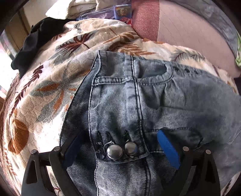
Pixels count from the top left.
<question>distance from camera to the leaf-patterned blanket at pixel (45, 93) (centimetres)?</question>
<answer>13.2 centimeters or so.</answer>
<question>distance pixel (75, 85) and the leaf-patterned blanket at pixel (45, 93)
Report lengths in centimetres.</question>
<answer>I get 6.6 centimeters.</answer>
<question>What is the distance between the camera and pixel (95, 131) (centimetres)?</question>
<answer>About 9.3 centimeters.</answer>
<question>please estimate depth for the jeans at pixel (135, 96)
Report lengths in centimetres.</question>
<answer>10.7 centimeters, roughly.</answer>
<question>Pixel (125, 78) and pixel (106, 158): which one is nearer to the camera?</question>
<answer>Pixel (106, 158), I think.</answer>
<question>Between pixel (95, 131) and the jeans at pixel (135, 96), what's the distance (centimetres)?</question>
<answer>Roughly 6.0 centimeters in a straight line.</answer>
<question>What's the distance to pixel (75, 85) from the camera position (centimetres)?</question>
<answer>It's about 15.2 centimeters away.</answer>
